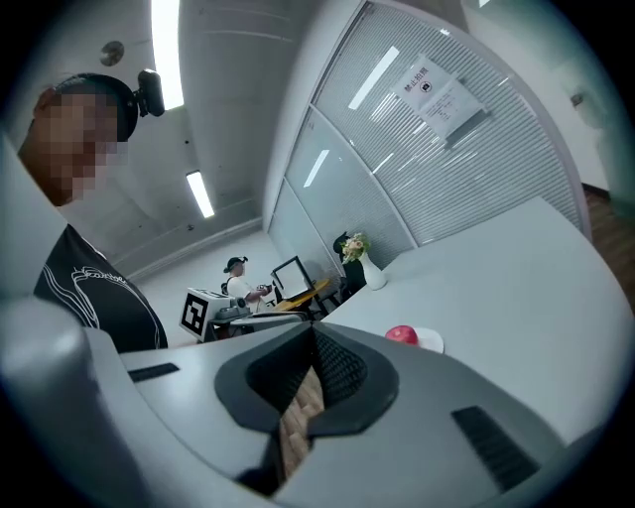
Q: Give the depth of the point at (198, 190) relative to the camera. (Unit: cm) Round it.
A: 199 cm.
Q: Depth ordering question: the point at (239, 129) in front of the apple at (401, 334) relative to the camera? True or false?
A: False.
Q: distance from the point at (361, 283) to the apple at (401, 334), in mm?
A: 1131 mm.
